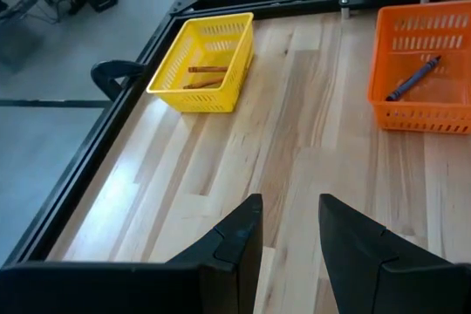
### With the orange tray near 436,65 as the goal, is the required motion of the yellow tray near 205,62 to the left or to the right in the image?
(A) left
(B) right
(B) right

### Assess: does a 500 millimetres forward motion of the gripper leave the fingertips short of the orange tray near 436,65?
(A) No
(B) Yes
(A) No

